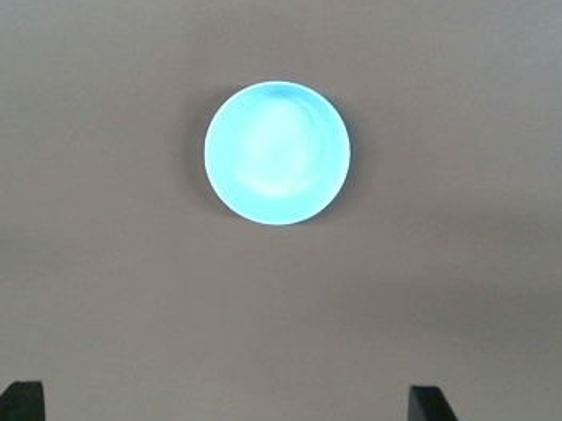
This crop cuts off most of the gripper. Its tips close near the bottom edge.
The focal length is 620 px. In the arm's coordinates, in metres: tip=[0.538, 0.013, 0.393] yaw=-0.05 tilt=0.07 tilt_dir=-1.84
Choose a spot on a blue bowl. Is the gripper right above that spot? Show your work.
Blue bowl: at (277, 144)
Where the gripper would land: (262, 162)
Error right in the picture ≈ 0.013 m
Error up in the picture ≈ 0.017 m
Picture right, in the arm's axes = (cos(yaw), sin(yaw)) = (cos(-0.05), sin(-0.05)) = (0.999, -0.050)
Picture up, in the arm's axes = (-sin(yaw), cos(yaw)) = (0.050, 0.999)
Move = error right × picture right + error up × picture up = 0.013 × (0.999, -0.050) + 0.017 × (0.050, 0.999) = (0.014, 0.016) m
Goal = tip + move = (0.538, 0.013) + (0.014, 0.016) = (0.552, 0.029) m
Length of the move = √(0.014² + 0.016²) = 0.021 m
Lined up (within 0.02 m)? 0.021 ≥ 0.02, so no
